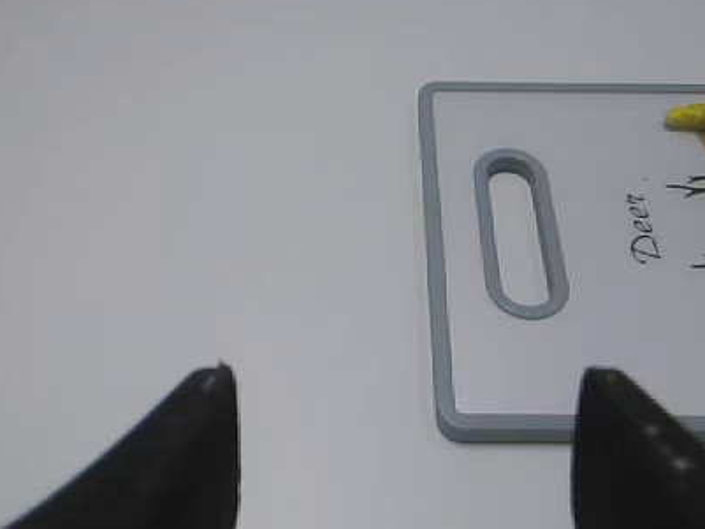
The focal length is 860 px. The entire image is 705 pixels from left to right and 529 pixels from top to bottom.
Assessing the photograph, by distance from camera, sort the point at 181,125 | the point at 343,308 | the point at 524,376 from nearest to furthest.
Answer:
the point at 524,376 < the point at 343,308 < the point at 181,125

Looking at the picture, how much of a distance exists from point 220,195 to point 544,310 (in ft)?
0.599

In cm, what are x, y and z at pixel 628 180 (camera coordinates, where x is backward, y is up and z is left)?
(-46.5, 4.6, -15.1)

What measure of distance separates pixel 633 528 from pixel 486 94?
17.27 inches

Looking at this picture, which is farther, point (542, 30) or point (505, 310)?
point (542, 30)

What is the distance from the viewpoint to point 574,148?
1.574 feet

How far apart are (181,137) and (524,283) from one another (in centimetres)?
21.4

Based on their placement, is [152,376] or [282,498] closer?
[282,498]

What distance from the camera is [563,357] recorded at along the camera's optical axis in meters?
0.397

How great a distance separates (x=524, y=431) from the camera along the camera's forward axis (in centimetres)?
37.5

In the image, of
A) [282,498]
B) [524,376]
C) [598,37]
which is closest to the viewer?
[282,498]

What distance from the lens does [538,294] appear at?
0.420m

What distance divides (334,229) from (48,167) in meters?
0.165

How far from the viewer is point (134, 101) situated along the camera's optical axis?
1.698 ft

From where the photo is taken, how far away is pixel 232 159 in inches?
19.11

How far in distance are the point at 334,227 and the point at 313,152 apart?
0.058 m

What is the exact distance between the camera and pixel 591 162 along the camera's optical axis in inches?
18.61

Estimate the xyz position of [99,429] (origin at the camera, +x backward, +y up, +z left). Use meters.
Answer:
(-0.384, -0.071, 0.109)

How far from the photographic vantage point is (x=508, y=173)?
478mm

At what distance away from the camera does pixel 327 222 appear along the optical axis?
17.94 inches

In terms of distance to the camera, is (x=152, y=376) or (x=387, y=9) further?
(x=387, y=9)

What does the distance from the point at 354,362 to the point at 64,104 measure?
9.81 inches

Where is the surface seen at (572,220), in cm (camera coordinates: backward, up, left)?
(-44.7, 2.3, -11.5)
